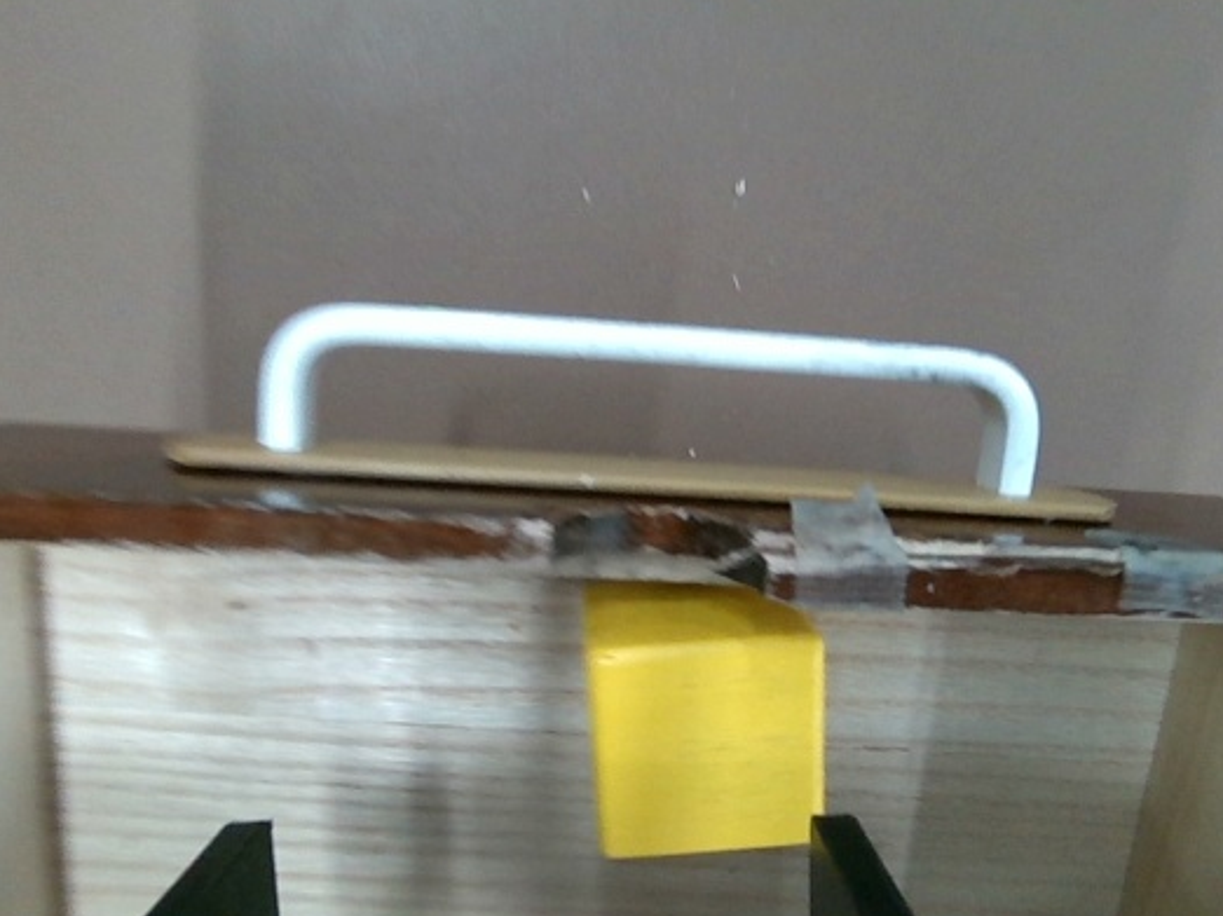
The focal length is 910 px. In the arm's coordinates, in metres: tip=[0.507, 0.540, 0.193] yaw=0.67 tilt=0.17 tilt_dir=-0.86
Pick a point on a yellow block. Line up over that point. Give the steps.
Yellow block: pixel (708, 718)
Going straight down, the gripper lands at: (556, 651)
Error right in the image ≈ 0.033 m
Error up in the image ≈ 0.007 m (as if seen from straight overhead; perspective puts the point's pixel below the landing spot)
Image right, in the arm's axes = (cos(yaw), sin(yaw)) = (cos(0.67), sin(0.67)) = (0.784, 0.621)
Image up, in the arm's axes = (-sin(yaw), cos(yaw)) = (-0.621, 0.784)
Move = error right × image right + error up × image up = 0.033 × (0.784, 0.621) + 0.007 × (-0.621, 0.784) = (0.022, 0.026) m
Goal = tip + move = (0.507, 0.540) + (0.022, 0.026) = (0.529, 0.566) m
Length of the move = √(0.022² + 0.026²) = 0.034 m
Already lined up (within 0.02 m)? 0.034 ≥ 0.02, so no
